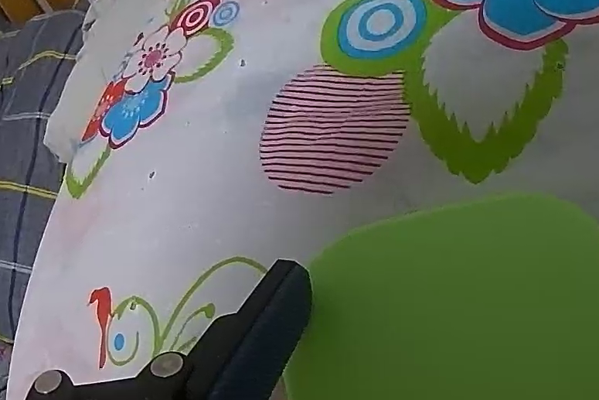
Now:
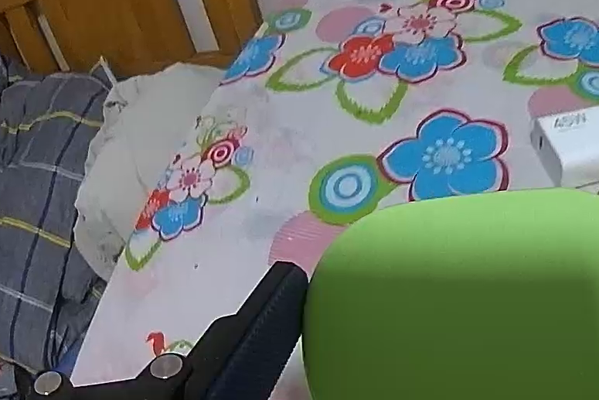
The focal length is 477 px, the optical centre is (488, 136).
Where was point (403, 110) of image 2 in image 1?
out of view
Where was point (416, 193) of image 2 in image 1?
[489, 18]
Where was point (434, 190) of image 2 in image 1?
[518, 13]
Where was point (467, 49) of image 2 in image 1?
out of view
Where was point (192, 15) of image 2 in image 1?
out of view
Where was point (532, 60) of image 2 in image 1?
out of view
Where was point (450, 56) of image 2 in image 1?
out of view
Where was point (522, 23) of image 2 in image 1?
out of view
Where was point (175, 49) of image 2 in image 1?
out of view
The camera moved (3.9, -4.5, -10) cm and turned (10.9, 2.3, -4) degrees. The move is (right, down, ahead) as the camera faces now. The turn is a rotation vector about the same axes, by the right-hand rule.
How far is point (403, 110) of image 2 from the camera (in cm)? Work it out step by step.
In image 1: out of view, so can't triangulate
Estimated depth ≈ 34.6 cm
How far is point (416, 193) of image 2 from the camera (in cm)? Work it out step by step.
In image 1: (489, 18)
Lens distortion: small
Corrected for the turn = (489, 18) rotated by (-10.9, -2.3, 4) degrees = (475, 111)
Shift in y = 111 − 193 = -82 px
Pixels from centre = 111 − 136 = -25 px
Depth = (focal length × move down − pixels from centre × move ahead) ÷ shift = (477 × (-4.5) − (-25) × (-10)) ÷ (-82) = (-2146.5 − 250) ÷ (-82) = -2396.5 ÷ (-82) = 29.2 cm
